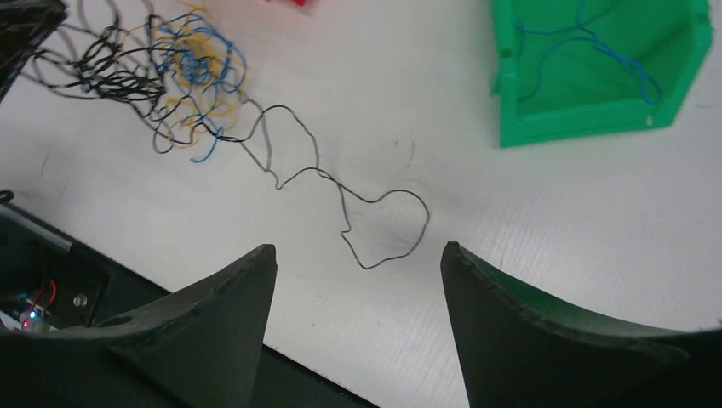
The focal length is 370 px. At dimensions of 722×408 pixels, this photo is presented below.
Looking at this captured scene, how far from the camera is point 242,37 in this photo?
1.251 ft

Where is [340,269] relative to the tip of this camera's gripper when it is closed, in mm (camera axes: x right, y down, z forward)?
(-19, 42, 202)

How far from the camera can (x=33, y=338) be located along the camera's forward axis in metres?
0.04

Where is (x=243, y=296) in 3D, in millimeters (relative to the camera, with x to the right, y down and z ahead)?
(-35, 26, 109)

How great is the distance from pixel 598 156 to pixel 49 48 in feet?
2.01

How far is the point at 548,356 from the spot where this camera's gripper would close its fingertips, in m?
0.09

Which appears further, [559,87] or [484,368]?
[559,87]

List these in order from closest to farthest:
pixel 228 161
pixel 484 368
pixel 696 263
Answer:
pixel 484 368
pixel 696 263
pixel 228 161

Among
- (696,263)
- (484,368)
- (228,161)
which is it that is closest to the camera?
(484,368)

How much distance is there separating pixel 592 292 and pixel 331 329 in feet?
0.76

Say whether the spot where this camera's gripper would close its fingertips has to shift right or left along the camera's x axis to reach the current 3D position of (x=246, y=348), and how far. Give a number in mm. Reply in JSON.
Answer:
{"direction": "left", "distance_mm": 34}

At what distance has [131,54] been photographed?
413mm

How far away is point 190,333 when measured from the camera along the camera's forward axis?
7.6 cm

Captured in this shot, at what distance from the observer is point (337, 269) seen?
1.156 feet

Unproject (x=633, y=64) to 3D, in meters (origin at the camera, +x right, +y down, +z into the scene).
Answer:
(0.213, -0.112, 0.285)

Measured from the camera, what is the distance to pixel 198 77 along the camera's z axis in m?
0.39

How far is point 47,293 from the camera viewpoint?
42.3 centimetres

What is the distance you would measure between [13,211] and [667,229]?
690mm

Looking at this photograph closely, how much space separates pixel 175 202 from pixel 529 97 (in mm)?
364

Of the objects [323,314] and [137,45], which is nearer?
[323,314]

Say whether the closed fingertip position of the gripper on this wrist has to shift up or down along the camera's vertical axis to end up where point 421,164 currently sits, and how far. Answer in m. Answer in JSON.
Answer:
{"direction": "up", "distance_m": 0.057}

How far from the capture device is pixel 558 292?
30.9 cm

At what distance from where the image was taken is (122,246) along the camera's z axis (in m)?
0.41

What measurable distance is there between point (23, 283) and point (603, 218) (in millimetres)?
608

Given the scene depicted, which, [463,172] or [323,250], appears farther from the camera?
[323,250]

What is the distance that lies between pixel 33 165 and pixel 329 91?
0.38 metres

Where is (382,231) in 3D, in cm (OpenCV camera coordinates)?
(1.9, 2.3, 34.4)
